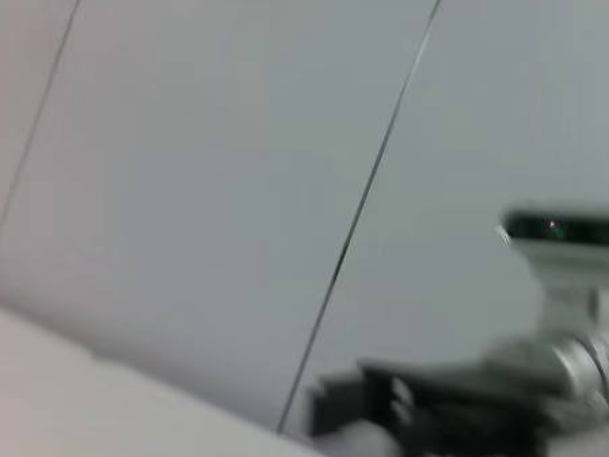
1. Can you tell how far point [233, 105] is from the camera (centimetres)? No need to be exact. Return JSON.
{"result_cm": 89}
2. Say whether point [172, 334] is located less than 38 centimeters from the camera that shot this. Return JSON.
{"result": false}
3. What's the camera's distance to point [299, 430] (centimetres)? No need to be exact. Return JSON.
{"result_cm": 86}
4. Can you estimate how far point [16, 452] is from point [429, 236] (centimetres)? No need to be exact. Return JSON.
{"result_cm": 43}
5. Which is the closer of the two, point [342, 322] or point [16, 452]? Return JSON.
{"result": "point [16, 452]"}
